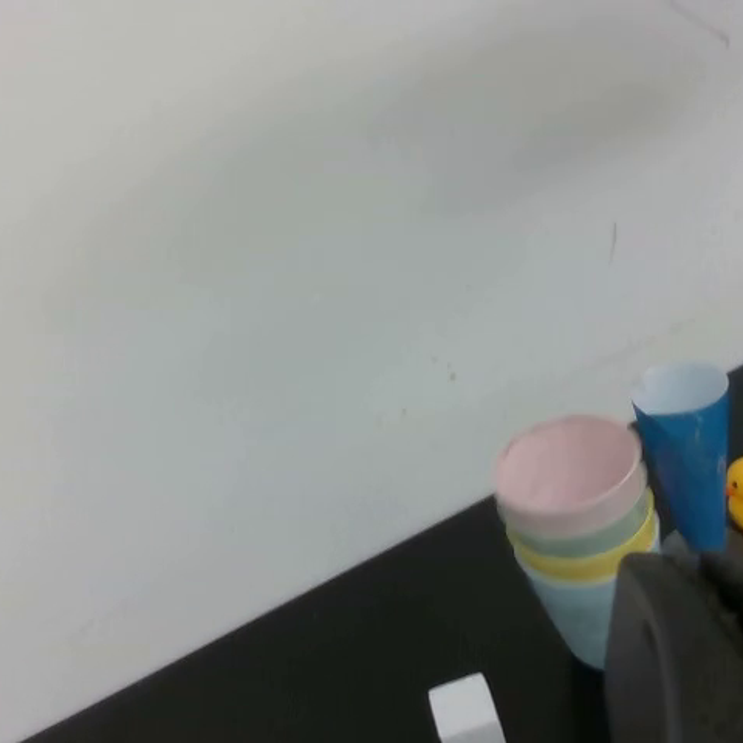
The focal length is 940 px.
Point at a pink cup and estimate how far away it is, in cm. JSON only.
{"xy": [568, 475], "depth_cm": 52.0}
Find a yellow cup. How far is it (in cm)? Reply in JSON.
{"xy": [599, 565], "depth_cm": 50.0}
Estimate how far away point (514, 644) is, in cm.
60.2
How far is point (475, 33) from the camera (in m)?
0.601
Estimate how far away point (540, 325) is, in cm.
71.0
